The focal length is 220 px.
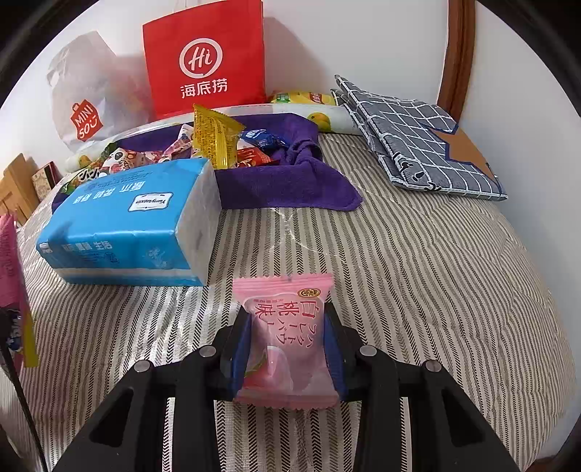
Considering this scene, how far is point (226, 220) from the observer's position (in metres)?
0.187

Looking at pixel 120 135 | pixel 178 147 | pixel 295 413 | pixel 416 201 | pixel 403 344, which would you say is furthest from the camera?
pixel 120 135

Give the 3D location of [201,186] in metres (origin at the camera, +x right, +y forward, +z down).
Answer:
(-0.055, 0.134, -0.043)

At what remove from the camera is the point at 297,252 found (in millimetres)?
163

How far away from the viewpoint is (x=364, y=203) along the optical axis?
0.675ft

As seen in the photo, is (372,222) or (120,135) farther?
(120,135)

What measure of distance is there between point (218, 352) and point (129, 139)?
1.371 ft

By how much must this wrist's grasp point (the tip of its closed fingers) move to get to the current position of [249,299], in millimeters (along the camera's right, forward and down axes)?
(-20, -17, -12)

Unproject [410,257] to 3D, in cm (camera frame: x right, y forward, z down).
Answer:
(10.0, 16.1, 0.4)

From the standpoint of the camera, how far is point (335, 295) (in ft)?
0.456

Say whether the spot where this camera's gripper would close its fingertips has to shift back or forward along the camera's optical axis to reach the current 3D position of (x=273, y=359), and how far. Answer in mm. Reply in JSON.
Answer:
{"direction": "back", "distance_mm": 33}

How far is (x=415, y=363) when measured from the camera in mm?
105

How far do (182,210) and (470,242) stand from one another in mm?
257

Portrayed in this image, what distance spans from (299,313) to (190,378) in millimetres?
60

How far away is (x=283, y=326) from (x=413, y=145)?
304mm

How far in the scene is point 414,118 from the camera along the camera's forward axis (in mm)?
323

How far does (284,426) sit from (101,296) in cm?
15.9

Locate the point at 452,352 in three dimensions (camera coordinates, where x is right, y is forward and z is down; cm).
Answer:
(11.0, 10.7, 6.6)

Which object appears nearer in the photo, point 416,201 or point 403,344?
point 403,344

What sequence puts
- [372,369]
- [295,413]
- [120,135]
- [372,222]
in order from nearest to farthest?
1. [372,369]
2. [295,413]
3. [372,222]
4. [120,135]

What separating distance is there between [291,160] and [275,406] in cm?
20.8

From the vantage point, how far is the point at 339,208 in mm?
192

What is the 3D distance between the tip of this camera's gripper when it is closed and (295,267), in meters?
0.036

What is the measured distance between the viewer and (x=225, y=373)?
0.228 feet

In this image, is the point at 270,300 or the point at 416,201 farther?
the point at 416,201

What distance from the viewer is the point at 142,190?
0.116 metres

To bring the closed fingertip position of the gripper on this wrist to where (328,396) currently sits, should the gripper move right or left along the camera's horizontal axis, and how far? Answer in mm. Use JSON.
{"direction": "right", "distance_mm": 19}
